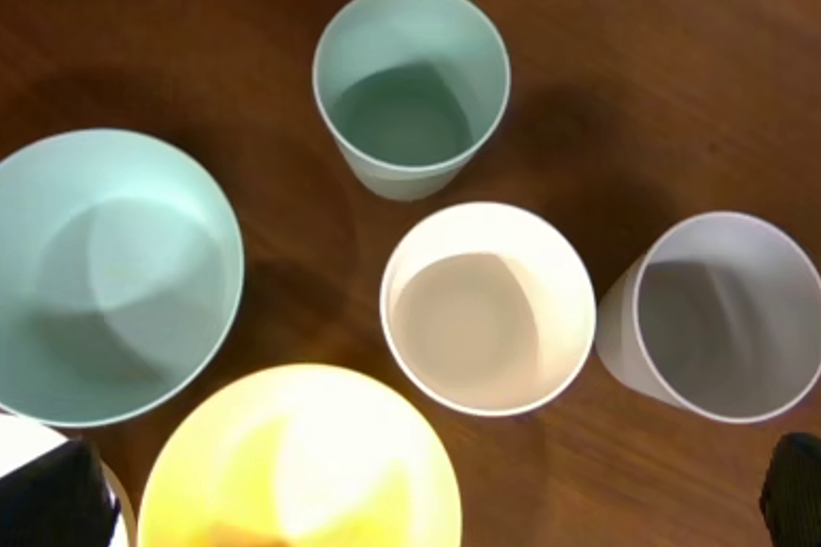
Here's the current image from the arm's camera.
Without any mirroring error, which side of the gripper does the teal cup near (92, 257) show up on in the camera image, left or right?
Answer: left
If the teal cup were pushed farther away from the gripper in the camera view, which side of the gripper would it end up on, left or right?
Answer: left
